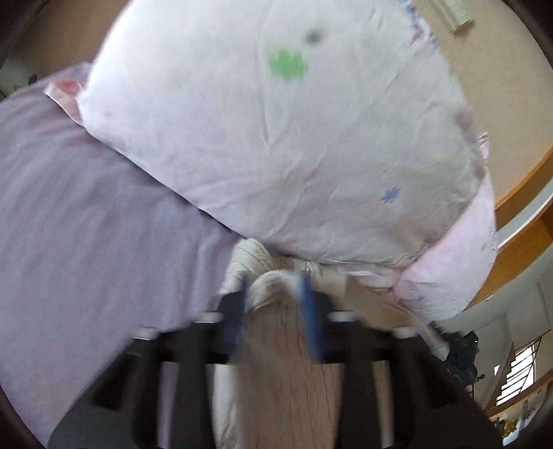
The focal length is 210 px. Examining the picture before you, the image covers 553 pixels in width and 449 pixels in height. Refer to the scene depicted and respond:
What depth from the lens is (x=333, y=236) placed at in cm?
21.3

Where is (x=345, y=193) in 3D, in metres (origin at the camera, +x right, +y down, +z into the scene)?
(0.062, -0.028, 0.179)

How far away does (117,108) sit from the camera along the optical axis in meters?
0.124

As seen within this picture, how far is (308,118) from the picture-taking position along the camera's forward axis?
0.450 feet

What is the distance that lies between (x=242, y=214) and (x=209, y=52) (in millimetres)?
140

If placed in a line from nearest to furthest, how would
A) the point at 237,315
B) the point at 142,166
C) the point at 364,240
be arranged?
the point at 237,315 → the point at 142,166 → the point at 364,240

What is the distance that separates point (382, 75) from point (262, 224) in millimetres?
175

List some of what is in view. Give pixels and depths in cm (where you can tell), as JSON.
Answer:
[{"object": "beige ribbed knit garment", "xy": [287, 349]}, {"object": "wooden headboard", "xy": [518, 258]}, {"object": "lilac sheet", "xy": [86, 225]}, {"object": "pink pillow", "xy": [449, 263], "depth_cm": 34.0}]

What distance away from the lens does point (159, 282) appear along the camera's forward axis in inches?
5.16

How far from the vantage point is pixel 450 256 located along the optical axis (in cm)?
33.8

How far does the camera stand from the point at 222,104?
126 mm

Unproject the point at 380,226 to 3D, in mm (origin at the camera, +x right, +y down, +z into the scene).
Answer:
(115, 1, 215)

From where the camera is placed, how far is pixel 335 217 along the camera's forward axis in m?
0.196

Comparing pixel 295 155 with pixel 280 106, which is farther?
pixel 295 155

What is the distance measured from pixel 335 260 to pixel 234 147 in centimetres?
17.8

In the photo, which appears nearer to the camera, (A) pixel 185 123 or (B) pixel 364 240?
(A) pixel 185 123

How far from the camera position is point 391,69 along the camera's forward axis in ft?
0.416

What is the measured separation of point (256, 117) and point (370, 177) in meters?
0.108
